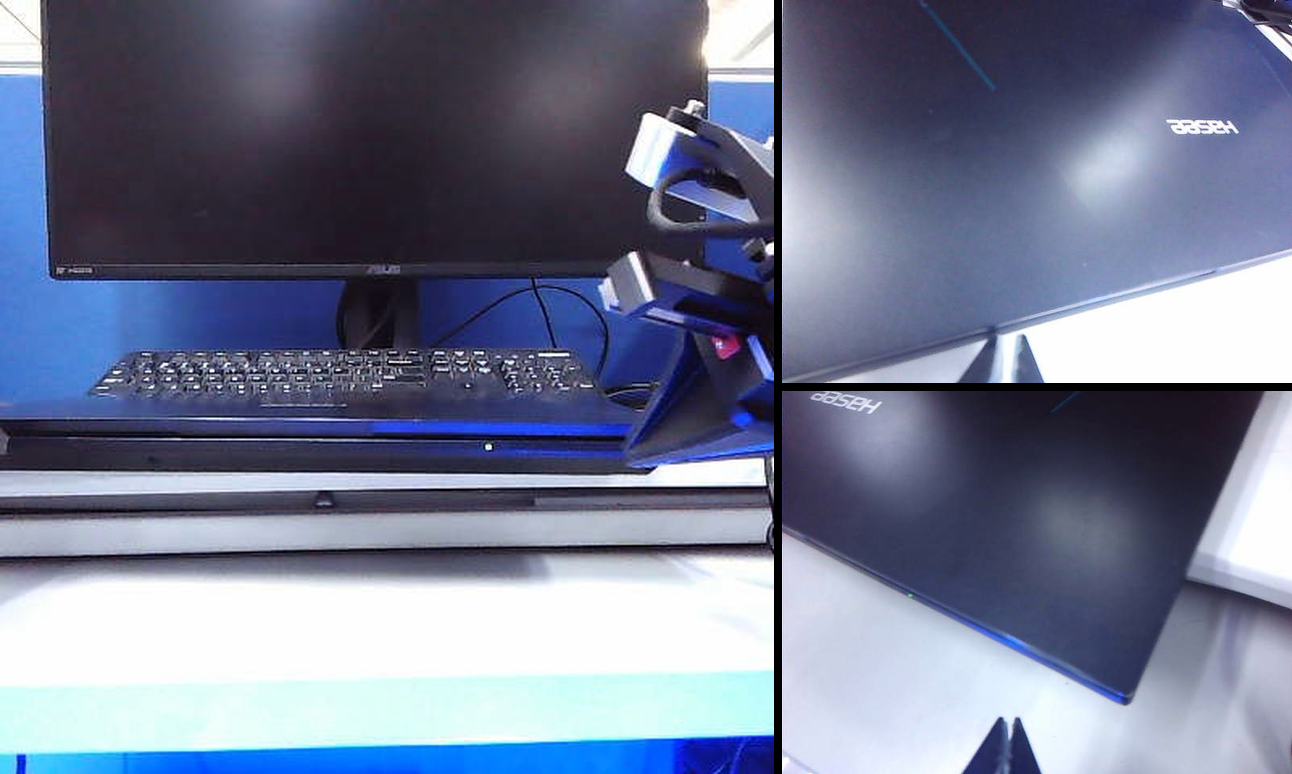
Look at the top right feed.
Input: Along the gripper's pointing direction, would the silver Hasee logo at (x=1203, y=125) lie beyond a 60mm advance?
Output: yep
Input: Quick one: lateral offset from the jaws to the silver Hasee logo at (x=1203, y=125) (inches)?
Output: 4 to the right
